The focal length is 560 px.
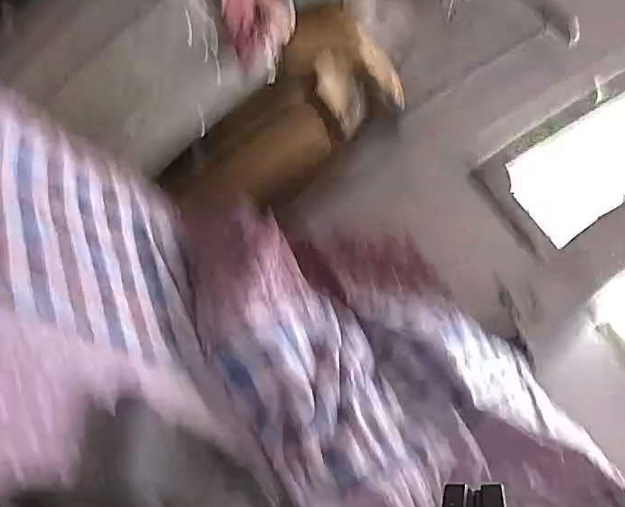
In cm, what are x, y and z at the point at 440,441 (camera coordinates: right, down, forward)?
(14.7, 22.0, 61.9)

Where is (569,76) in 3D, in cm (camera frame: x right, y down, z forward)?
(61.8, -47.7, 127.5)

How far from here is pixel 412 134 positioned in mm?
1373

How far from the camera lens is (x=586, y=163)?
1241 mm

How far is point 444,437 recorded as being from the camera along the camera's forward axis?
625 mm

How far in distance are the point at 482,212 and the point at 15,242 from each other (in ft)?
3.504

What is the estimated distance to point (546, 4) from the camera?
132.8 centimetres

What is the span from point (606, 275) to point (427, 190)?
0.470 meters

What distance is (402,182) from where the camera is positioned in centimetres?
134.1

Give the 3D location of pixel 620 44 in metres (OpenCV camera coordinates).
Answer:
(0.758, -0.593, 1.249)

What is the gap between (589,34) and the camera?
128.3cm

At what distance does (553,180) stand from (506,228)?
0.631 ft

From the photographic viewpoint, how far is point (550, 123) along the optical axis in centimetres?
126.7

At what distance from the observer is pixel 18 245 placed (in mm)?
382

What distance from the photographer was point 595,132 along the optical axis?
125.0 centimetres

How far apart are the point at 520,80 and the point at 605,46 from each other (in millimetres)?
257

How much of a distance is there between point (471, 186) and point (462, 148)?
10.5 centimetres
